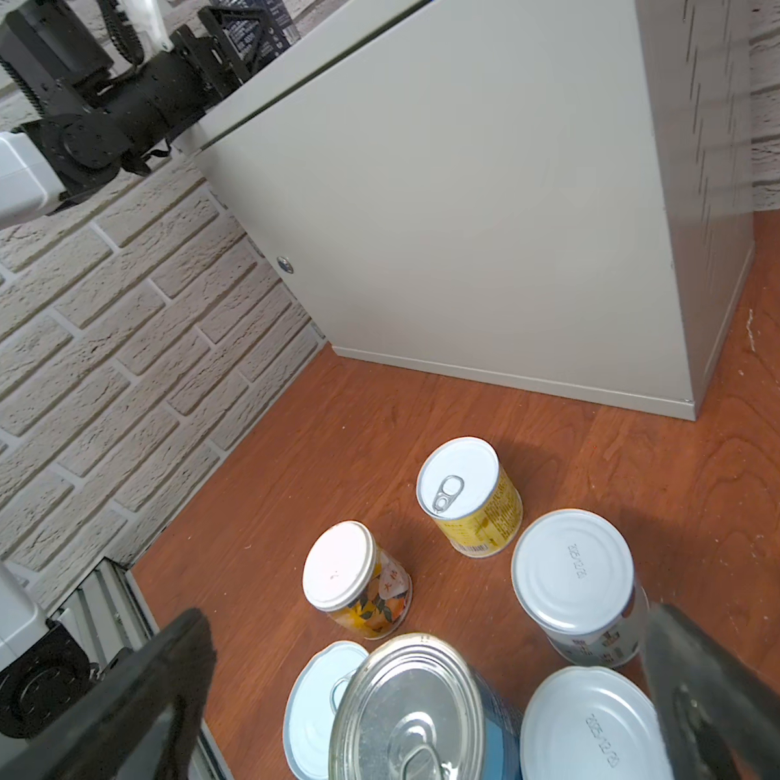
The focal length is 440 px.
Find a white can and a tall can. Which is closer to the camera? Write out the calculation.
White can: pixel (578, 591), depth: about 26.4 cm
Tall can: pixel (466, 491), depth: about 35.5 cm
Comparison: 26.4 < 35.5
Closer: white can
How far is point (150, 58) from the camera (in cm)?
44.6
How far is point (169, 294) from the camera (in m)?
0.680
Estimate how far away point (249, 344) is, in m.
0.779
